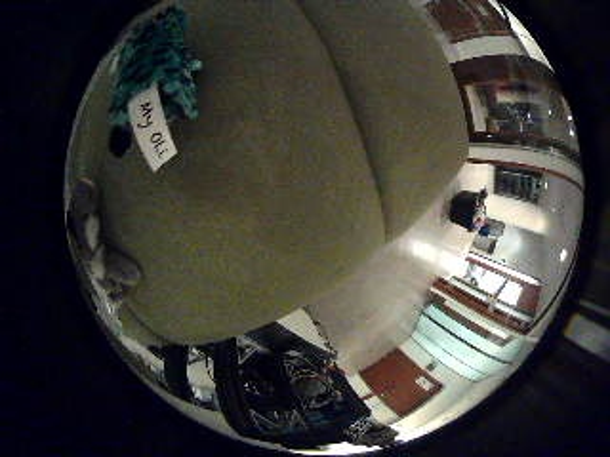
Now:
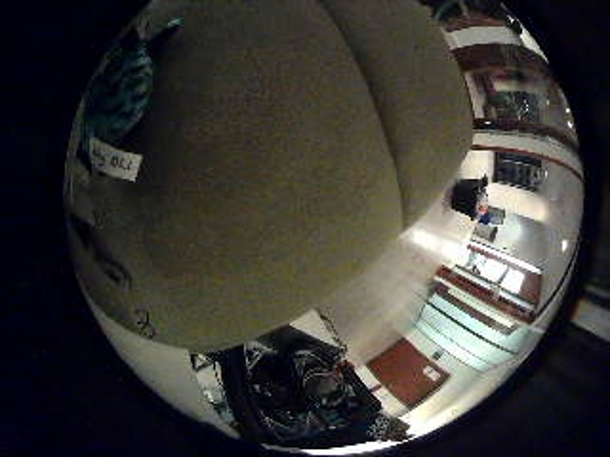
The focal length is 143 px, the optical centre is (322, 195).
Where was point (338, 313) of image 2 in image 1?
[331, 319]
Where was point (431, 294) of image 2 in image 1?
[427, 305]
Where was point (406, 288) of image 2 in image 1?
[403, 299]
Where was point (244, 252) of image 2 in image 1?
[242, 247]
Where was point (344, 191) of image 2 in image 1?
[331, 200]
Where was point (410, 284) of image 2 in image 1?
[407, 295]
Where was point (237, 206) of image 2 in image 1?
[238, 208]
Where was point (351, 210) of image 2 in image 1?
[338, 217]
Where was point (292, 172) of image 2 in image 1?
[286, 182]
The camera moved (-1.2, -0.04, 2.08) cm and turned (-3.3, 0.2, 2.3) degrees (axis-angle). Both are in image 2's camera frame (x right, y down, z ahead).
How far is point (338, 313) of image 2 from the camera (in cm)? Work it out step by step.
Same point in image 1: (331, 319)
Lens distortion: too large to triangulate
Depth ≈ 92.1 cm
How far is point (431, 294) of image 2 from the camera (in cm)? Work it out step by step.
Same point in image 1: (427, 305)
Lens distortion: too large to triangulate
Depth ≈ 219.7 cm
